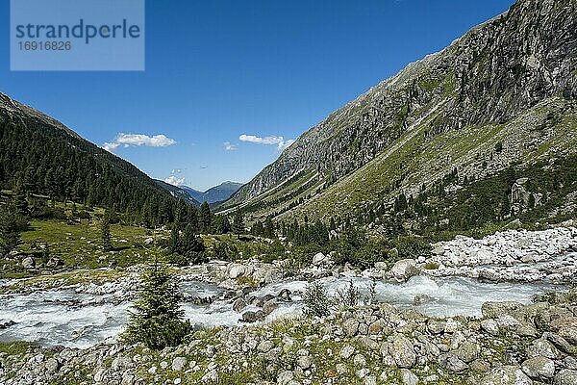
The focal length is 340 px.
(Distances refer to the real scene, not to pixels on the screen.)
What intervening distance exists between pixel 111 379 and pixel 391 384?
36.7 ft

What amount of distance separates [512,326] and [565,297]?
615 cm

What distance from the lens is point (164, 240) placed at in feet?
231

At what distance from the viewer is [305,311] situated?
21734mm

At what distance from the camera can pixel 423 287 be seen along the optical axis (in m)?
31.4

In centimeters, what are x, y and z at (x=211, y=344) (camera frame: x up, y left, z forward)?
(-685, 350, 1530)

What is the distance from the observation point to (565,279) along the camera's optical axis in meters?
28.4

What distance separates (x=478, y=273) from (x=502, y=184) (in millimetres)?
45504

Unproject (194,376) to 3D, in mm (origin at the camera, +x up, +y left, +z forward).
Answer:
(-7245, 3689, 13297)

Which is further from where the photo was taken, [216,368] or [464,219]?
[464,219]

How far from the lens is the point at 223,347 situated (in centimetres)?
1484

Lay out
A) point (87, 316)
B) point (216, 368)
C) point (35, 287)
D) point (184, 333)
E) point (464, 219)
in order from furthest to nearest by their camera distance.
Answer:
point (464, 219) > point (35, 287) > point (87, 316) > point (184, 333) > point (216, 368)

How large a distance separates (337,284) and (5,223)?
60795 millimetres

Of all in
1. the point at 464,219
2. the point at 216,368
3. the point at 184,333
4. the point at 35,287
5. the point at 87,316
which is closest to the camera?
the point at 216,368

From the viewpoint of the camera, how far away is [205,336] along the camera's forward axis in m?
16.2

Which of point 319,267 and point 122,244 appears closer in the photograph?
point 319,267

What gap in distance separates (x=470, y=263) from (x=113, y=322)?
36.1 meters

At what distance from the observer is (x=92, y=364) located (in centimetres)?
1555

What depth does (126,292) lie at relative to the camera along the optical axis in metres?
38.8

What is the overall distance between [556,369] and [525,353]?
1.26 metres

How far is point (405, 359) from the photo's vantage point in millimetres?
12586

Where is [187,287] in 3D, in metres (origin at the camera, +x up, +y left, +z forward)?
(-11.71, 12.54, 41.78)

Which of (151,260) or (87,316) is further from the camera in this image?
(87,316)
